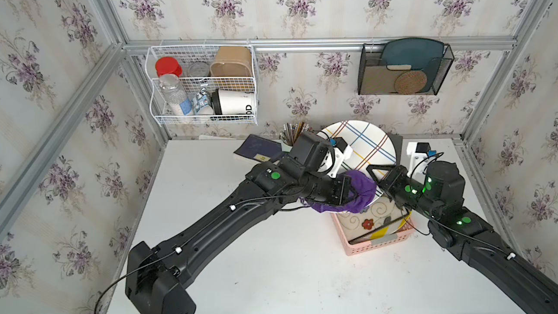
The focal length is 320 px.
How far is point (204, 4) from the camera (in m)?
0.899
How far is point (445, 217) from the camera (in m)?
0.593
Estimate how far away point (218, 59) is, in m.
0.913
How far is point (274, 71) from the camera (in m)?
1.073
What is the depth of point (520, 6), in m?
0.908
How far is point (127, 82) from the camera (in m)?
1.023
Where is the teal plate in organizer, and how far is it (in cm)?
(426, 56), 96.4 cm
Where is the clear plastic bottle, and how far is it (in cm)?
(169, 83), 86.8 cm
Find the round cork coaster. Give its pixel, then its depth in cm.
(408, 82), 98.7 cm
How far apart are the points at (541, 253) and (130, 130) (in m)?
1.315
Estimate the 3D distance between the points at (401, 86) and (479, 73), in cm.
29.0
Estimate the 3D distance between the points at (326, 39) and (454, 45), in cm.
38.8
